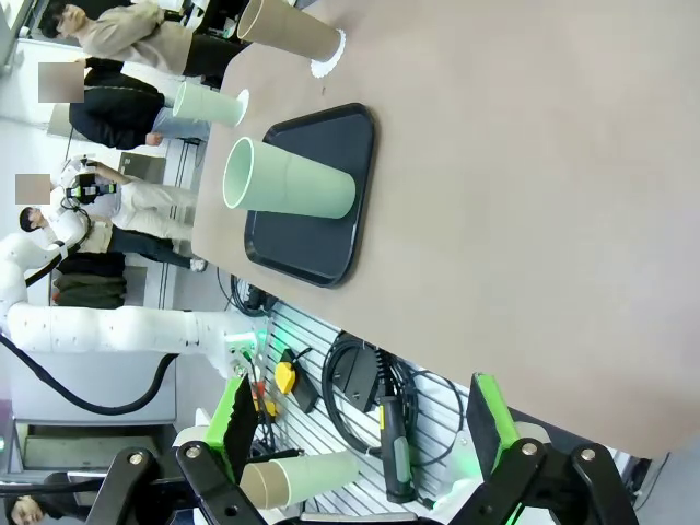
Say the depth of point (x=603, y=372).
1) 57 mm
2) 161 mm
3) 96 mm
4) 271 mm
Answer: 4
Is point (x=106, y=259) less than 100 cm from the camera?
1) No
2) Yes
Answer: 1
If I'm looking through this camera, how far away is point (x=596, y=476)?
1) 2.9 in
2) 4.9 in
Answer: 1
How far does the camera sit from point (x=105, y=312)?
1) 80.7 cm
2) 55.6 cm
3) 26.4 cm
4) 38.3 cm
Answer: 1
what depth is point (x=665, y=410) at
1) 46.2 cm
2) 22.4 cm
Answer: 2
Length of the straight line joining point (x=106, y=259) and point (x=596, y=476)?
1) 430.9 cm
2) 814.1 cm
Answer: 1
